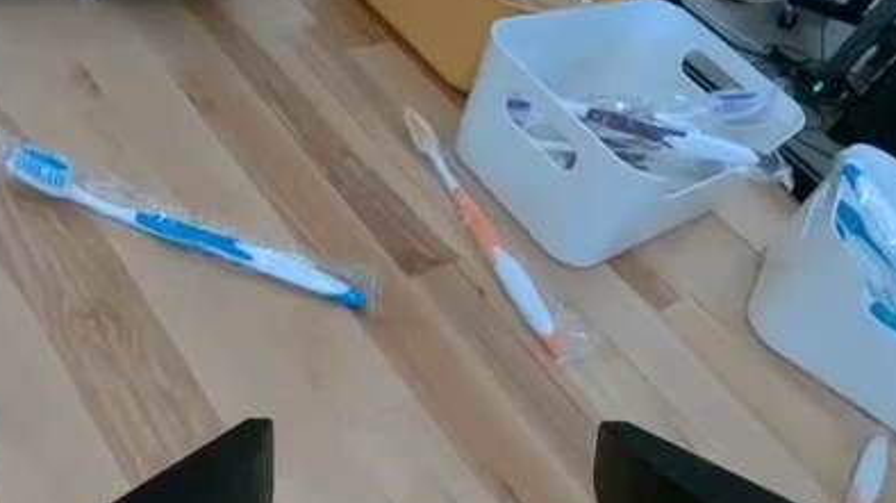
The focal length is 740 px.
Turn the photo upside down with a half-turn. Is the orange-and-white toothbrush near (515, 278) then to the left or right of the blue-and-white toothbrush near (39, 169)?
Answer: left
With the picture turned half a revolution, where would the orange-and-white toothbrush near (515, 278) lie relative to the gripper, right or left?
Answer: left
Once the photo is flipped top to bottom, which side of the frame holds the blue-and-white toothbrush near (39, 169), left or right?
Answer: left
